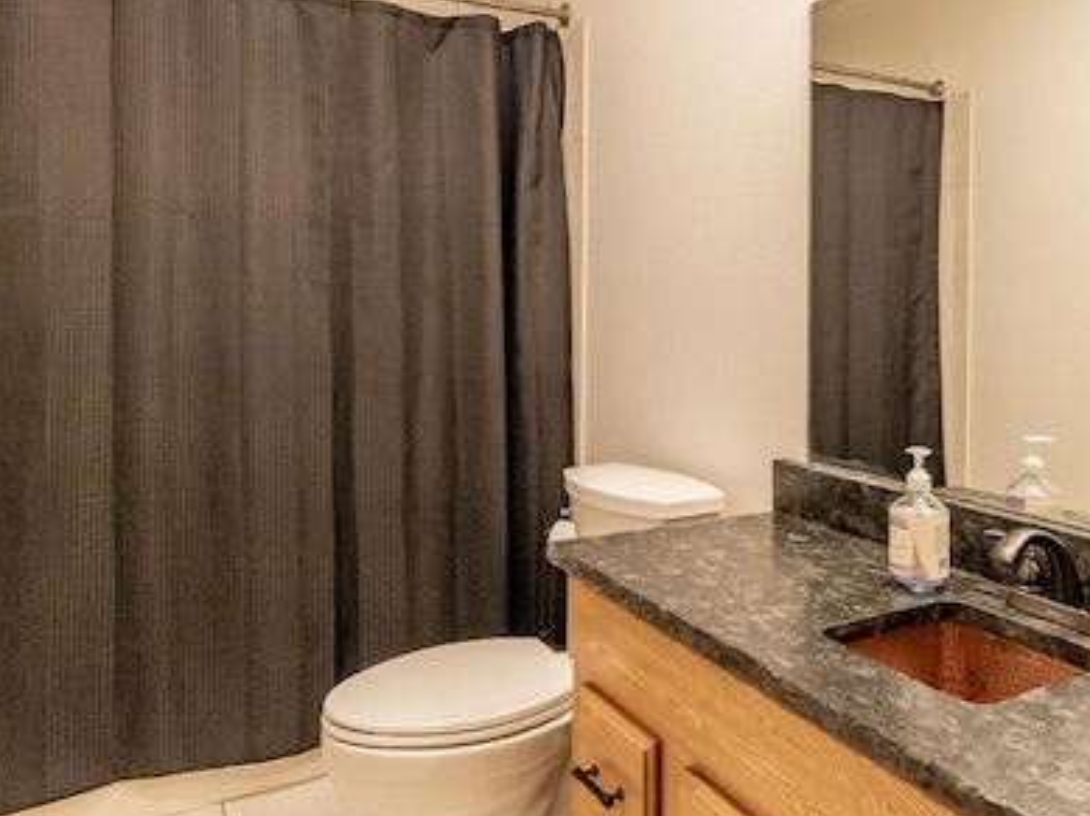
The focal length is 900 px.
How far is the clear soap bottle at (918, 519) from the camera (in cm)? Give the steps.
Edge pixels: (919, 445), (918, 593)
Actual span ≈ 19.8 cm
Span in pixels = √((919 − 918)² + (593 − 445)²) = 148 px
Distance = focal length × actual span ÷ span in pixels = 900 × 19.8 ÷ 148 = 120.4 cm
